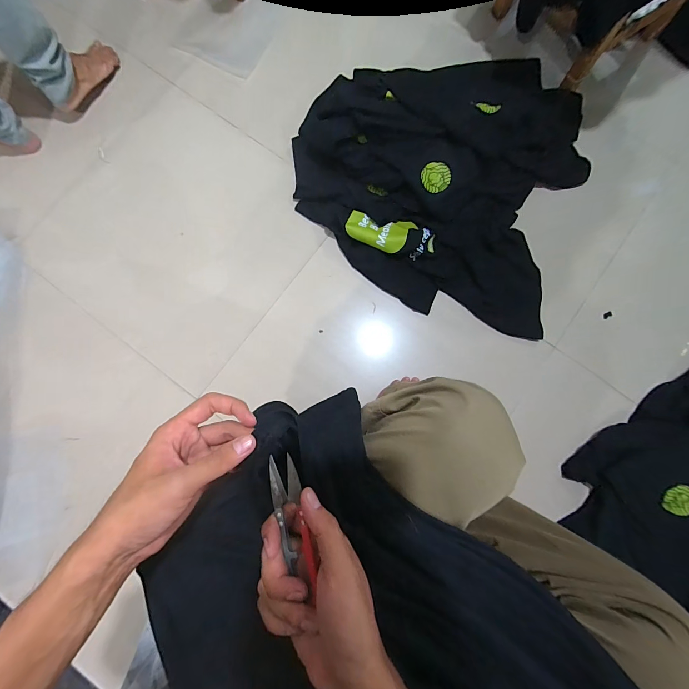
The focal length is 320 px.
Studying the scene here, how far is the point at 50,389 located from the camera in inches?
29.72

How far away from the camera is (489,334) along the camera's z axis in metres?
0.765

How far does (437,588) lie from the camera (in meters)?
0.270

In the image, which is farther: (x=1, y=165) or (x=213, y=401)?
(x=1, y=165)

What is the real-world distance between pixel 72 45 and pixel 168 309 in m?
0.782

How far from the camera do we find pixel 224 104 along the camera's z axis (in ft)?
2.884

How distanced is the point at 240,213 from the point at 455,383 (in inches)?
29.74

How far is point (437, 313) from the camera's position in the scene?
2.560 feet

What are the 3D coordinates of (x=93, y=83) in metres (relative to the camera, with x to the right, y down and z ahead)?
(-0.649, -0.675, 0.838)

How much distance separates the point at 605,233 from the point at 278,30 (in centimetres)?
106.1

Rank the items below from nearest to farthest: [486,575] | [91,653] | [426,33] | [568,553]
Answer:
1. [486,575]
2. [568,553]
3. [91,653]
4. [426,33]

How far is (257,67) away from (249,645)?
3.984 ft

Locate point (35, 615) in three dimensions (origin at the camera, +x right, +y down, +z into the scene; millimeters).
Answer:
(-204, 179, 214)

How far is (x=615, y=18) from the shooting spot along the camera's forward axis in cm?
73.9

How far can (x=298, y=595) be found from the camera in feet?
0.779

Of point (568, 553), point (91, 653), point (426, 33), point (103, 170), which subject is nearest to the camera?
point (568, 553)

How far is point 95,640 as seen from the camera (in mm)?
728

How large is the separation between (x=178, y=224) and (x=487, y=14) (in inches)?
40.84

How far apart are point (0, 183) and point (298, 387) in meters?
0.942

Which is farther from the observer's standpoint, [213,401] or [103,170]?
[103,170]

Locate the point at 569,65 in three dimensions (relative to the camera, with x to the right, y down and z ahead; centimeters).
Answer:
(58.5, -72.4, 84.3)

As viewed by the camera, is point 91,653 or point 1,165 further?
point 1,165

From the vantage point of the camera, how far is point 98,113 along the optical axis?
34.64 inches
